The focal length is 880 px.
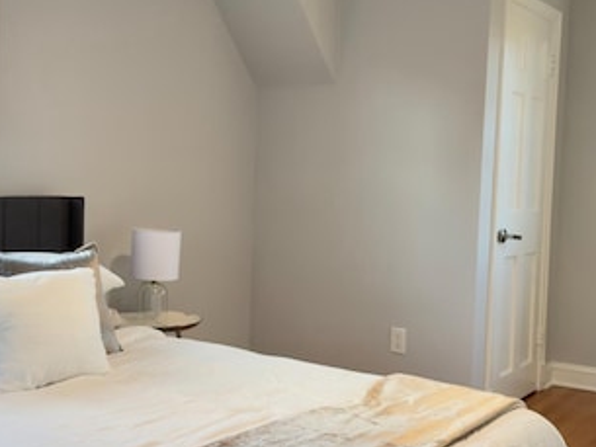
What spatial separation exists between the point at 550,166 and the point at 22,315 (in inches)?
132

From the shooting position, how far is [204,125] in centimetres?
447

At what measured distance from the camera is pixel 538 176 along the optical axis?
16.0ft

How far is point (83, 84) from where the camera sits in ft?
12.3

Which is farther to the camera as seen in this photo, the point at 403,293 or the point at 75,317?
the point at 403,293

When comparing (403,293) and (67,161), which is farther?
(403,293)

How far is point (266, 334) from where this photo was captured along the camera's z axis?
192 inches

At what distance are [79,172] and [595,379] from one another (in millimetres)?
3202

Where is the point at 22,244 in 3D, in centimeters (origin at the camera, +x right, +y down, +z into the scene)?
(-106, 8, 338)

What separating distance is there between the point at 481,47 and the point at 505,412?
7.07 feet

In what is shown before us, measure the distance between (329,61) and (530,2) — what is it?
1.08 meters

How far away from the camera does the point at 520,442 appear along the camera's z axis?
2367mm

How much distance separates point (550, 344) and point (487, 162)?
1553mm

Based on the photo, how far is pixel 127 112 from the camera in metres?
3.99

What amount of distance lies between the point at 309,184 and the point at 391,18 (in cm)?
97

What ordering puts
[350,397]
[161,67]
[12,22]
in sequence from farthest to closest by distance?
[161,67] → [12,22] → [350,397]

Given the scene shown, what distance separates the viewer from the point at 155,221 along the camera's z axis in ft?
13.8

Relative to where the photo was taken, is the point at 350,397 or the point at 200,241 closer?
the point at 350,397

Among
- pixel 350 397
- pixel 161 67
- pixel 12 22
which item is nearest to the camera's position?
pixel 350 397

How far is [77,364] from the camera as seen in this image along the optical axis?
2660 mm

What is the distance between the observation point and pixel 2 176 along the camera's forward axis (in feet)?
11.2

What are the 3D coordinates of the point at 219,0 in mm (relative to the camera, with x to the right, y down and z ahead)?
(-401, -1142, 4467)

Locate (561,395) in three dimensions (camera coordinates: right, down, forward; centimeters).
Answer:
(150, 98, 501)
